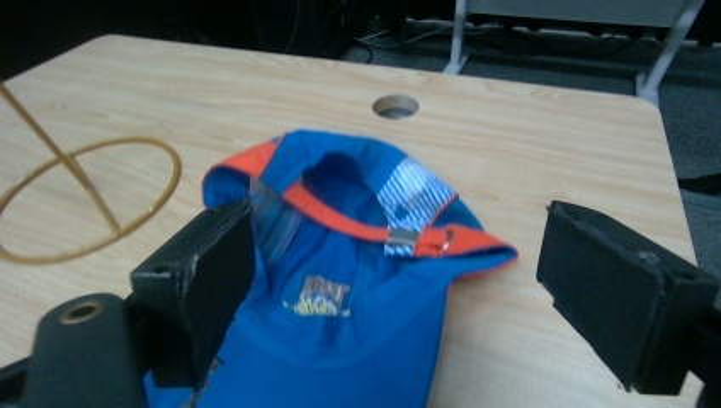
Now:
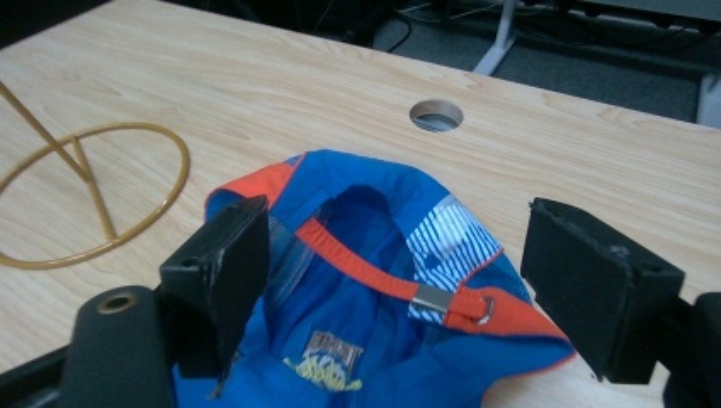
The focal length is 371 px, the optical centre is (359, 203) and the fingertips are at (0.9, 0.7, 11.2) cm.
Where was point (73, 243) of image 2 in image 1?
[81, 239]
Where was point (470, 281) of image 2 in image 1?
[434, 224]
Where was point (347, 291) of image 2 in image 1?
[332, 242]
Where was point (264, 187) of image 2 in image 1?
[253, 161]
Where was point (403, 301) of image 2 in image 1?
[379, 243]
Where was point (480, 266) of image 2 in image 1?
[440, 209]
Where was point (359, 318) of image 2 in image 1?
[344, 261]
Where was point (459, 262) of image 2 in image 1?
[423, 208]
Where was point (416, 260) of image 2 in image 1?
[387, 211]
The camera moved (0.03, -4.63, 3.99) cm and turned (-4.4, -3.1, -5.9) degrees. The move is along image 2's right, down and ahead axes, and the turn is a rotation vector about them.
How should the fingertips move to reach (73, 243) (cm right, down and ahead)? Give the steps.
In image 1: (81, 239)
Lens distortion: small
Without the rotation = (81, 239) rotated by (4.4, 3.1, 5.9) degrees = (111, 183)
Shift in y = 183 - 243 = -60 px
Pixels from centre = 183 - 203 = -20 px
Depth = (focal length × move down - pixels from centre × move ahead) / shift = (371 × (-4.63) - (-20) × 3.99) / (-60) = (-1717.73 - (-79.8)) / (-60) = -1637.93 / (-60) = 27.3 cm
Right of the camera ≈ -21.3 cm
Down from the camera ≈ 3.0 cm
Offset = (right, down, depth) - fingertips = (-21.3, 3.0, 27.3) - (0.9, 0.7, 11.2) = (-22.2, 2.3, 16.1) cm
Between the fingers? no
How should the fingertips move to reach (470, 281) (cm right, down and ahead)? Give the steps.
In image 1: (434, 224)
Lens distortion: small
Without the rotation = (434, 224) rotated by (4.4, 3.1, 5.9) degrees = (454, 204)
Shift in y = 204 - 281 = -77 px
Pixels from centre = 204 - 203 = 1 px
Depth = (focal length × move down - pixels from centre × move ahead) / shift = (371 × (-4.63) - 1 × 3.99) / (-77) = (-1717.73 - 3.99) / (-77) = -1721.72 / (-77) = 22.4 cm
Right of the camera = (x - centre x) × depth / focal length = (470 - 359) × 22.4 / 371 = 6.7 cm
Down from the camera = (y - centre y) × depth / focal length = (281 - 203) × 22.4 / 371 = 4.7 cm
Offset = (right, down, depth) - fingertips = (6.7, 4.7, 22.4) - (0.9, 0.7, 11.2) = (5.8, 4.0, 11.2) cm
Between the fingers? no
